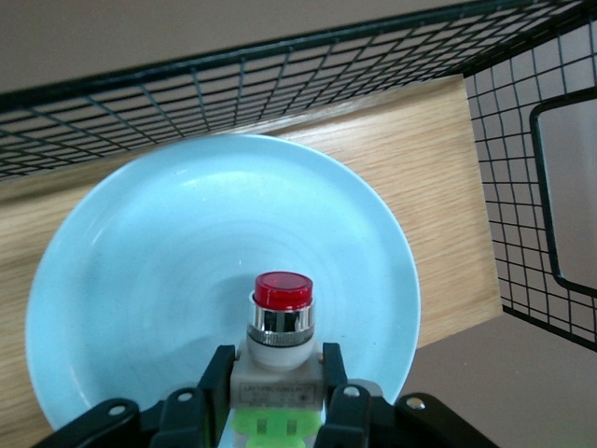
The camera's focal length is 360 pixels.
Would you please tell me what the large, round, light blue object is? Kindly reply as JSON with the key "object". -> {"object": "plate"}
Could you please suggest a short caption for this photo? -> Gripper holding a red button over a blue plate
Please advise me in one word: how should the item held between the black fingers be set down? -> Gently
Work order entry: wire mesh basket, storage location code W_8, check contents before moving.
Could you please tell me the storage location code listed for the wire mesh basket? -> W_8
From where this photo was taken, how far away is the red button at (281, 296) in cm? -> about 13.6 centimeters
